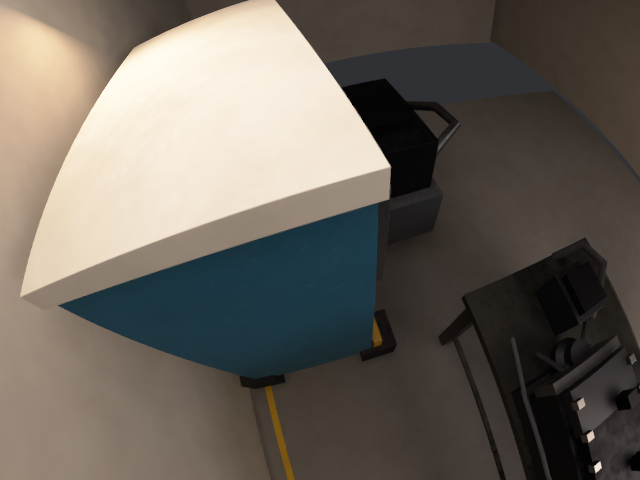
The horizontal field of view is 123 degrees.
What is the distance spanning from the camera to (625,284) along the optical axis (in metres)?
1.805

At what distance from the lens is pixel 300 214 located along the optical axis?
467 millimetres

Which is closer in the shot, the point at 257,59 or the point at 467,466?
the point at 257,59

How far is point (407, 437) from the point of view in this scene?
1.680 m

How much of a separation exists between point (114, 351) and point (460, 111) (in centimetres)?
401.7

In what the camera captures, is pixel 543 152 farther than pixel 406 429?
Yes

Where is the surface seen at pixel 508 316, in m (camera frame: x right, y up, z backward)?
(0.908, -0.369, -1.212)

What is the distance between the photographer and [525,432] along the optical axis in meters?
0.904

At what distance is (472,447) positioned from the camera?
154.3 centimetres

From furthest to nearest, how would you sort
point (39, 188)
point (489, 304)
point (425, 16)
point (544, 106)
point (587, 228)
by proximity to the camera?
point (425, 16) > point (544, 106) > point (587, 228) > point (489, 304) > point (39, 188)

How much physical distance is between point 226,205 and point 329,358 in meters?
1.527

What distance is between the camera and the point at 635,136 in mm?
2201

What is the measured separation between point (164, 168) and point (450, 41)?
576.2 cm

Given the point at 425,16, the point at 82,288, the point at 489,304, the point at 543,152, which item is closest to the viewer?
the point at 82,288

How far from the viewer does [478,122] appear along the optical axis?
3.105 m

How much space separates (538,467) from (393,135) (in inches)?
73.39

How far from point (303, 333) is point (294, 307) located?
0.997ft

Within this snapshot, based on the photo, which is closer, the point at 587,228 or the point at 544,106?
the point at 587,228

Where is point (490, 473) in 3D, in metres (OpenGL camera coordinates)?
(1.199, -1.642, -1.403)

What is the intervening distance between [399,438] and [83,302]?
1.997 m

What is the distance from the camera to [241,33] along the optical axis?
0.871 meters

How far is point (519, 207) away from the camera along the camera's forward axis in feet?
8.002

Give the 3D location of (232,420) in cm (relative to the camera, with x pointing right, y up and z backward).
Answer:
(-53.5, -110.3, -154.5)
